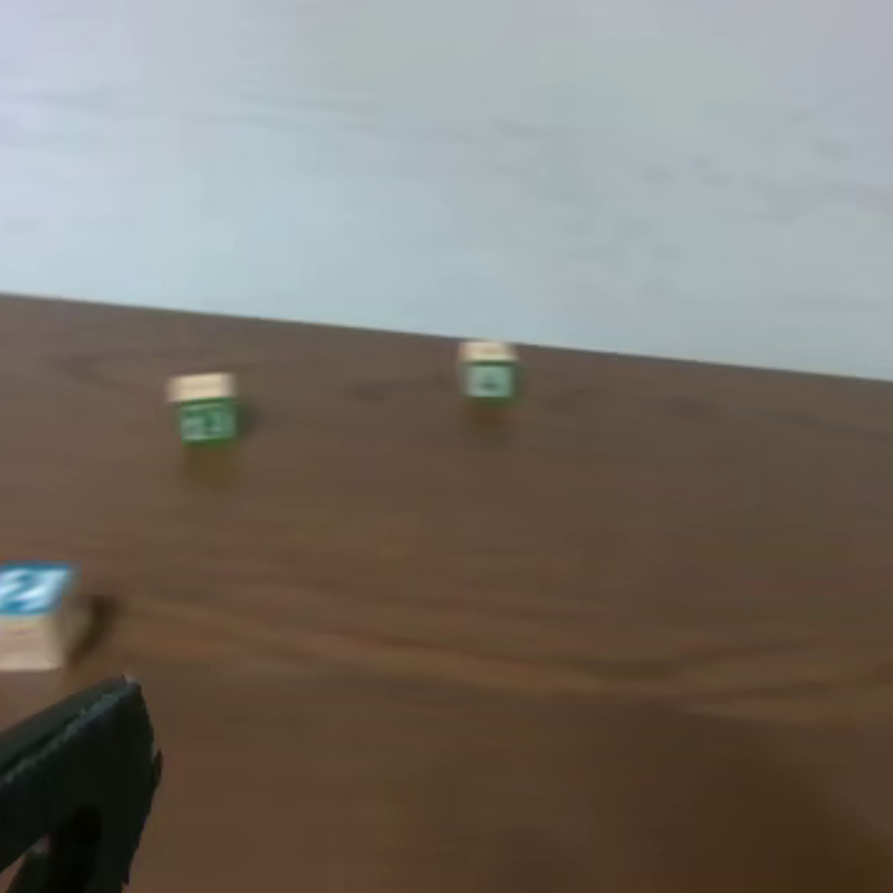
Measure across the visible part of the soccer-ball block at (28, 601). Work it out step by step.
Real size ≈ 4.1 cm
Opposite edges: (28, 564), (28, 668)
Apparent size = 668 − 564 = 104 px
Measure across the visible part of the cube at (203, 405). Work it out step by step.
Real size ≈ 3.9 cm
Opposite edges: (203, 375), (203, 442)
Apparent size = 442 − 375 = 67 px
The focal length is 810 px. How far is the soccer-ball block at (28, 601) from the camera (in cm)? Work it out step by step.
Distance from the camera = focal length × real size ÷ apparent size = 810 × 4.1 ÷ 104 = 31.9 cm
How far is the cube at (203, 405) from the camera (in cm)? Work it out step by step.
Distance from the camera = focal length × real size ÷ apparent size = 810 × 3.9 ÷ 67 = 47.1 cm
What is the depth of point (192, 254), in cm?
63.2
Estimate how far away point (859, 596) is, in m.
0.403
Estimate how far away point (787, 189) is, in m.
0.573
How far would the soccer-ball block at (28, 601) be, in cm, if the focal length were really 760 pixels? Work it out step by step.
Distance from the camera = focal length × real size ÷ apparent size = 760 × 4.1 ÷ 104 = 30.0 cm
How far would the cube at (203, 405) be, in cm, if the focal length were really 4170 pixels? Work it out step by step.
Distance from the camera = focal length × real size ÷ apparent size = 4170 × 3.9 ÷ 67 = 242.7 cm
